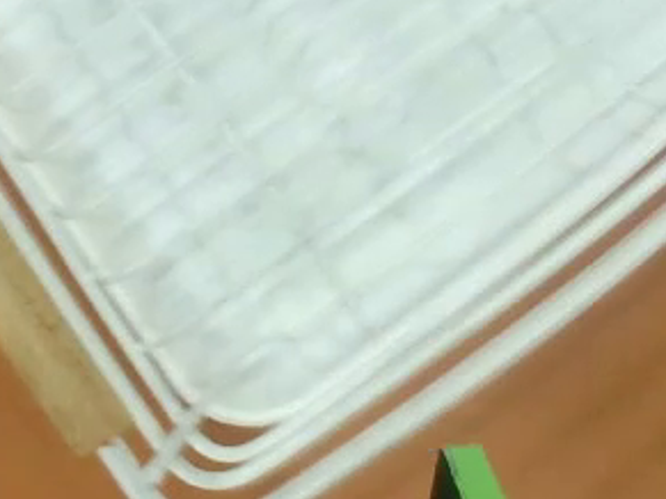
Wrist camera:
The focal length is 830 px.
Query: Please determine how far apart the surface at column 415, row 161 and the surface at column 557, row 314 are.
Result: around 7.8 cm
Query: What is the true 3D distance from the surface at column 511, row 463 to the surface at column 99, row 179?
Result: around 18.4 cm
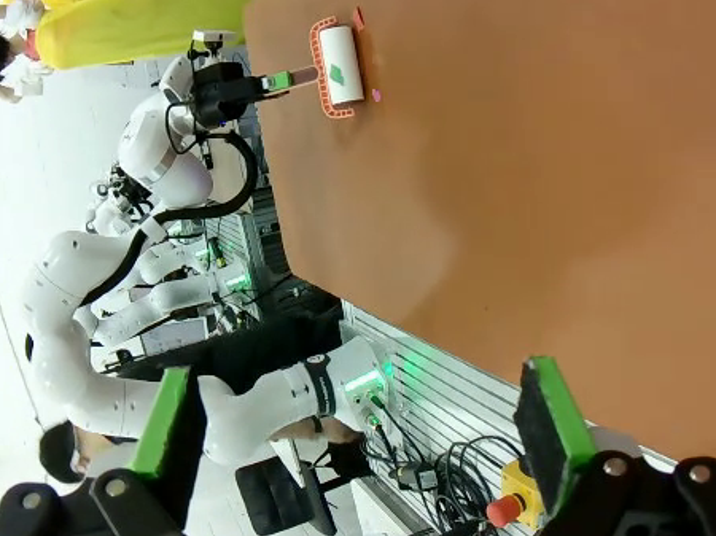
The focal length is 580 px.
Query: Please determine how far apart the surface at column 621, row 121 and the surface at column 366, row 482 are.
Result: around 124.2 cm
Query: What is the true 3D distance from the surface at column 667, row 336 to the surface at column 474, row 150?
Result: around 27.4 cm
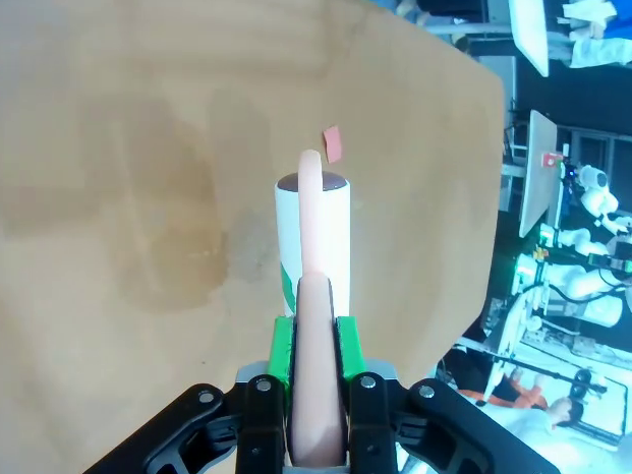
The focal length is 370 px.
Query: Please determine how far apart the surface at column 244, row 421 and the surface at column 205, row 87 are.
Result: around 20.4 cm
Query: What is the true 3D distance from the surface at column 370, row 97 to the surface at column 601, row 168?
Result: around 447.8 cm
